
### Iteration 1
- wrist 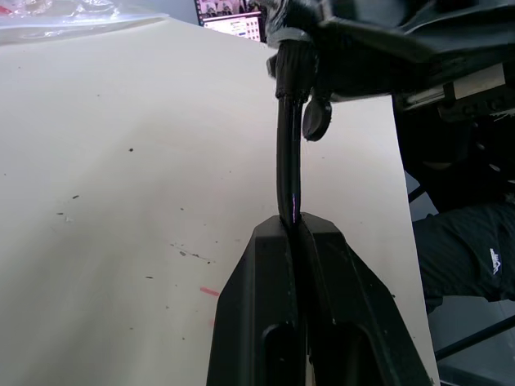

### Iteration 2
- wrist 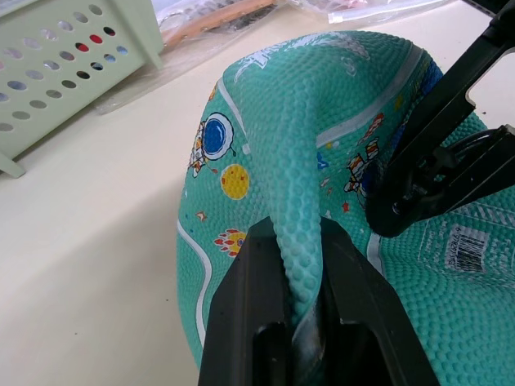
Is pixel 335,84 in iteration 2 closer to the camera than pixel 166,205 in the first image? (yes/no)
yes

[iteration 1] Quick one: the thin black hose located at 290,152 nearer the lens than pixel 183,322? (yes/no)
yes

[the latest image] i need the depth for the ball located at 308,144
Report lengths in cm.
7.3 centimetres

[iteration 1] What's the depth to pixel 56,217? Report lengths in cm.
19.5 centimetres

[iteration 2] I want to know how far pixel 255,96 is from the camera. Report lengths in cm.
8.6 centimetres

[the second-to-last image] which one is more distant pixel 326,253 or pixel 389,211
pixel 389,211

